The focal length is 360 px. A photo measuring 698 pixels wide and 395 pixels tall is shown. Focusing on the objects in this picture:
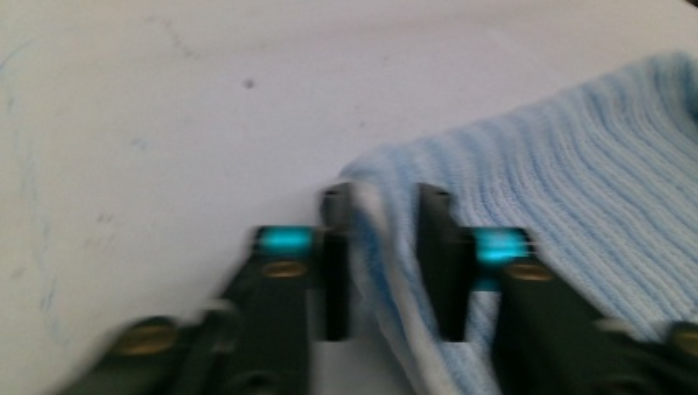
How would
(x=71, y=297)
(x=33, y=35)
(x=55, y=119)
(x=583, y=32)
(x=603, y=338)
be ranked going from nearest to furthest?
(x=603, y=338), (x=71, y=297), (x=55, y=119), (x=33, y=35), (x=583, y=32)

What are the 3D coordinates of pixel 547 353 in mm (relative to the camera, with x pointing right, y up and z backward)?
(29, -23, -52)

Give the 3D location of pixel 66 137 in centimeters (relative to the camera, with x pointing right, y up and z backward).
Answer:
(-11.0, 2.3, -13.8)

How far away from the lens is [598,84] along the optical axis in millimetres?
218

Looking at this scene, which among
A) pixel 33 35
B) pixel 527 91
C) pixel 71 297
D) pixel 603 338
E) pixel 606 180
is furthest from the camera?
pixel 527 91

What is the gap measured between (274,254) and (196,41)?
159mm

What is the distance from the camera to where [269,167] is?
150 millimetres

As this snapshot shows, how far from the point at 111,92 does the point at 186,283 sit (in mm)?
99

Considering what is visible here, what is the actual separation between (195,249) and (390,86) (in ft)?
0.441

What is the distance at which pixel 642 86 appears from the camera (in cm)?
22.2

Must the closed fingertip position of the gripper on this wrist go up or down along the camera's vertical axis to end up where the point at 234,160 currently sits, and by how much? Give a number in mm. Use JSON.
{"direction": "up", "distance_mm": 23}

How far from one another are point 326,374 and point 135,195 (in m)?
0.093

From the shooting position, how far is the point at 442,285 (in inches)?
3.28

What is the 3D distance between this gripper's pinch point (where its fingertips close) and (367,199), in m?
0.018

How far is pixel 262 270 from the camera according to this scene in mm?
71

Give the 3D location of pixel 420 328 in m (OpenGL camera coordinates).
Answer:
(0.020, -0.037, -0.102)

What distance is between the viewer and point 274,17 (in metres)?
0.215

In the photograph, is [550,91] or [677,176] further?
[550,91]

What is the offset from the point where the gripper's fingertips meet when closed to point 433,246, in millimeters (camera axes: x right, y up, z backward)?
(11, -4, 26)

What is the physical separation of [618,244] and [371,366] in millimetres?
133

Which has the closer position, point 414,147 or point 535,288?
point 535,288

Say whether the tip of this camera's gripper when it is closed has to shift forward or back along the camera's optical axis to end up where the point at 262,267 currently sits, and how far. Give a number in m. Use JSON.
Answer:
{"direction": "back", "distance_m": 0.042}

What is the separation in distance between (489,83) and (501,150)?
0.219ft

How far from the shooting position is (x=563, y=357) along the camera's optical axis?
0.164 ft

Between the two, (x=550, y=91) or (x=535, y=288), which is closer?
(x=535, y=288)

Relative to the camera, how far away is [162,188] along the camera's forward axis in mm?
134

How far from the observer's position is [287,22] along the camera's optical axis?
21.5cm
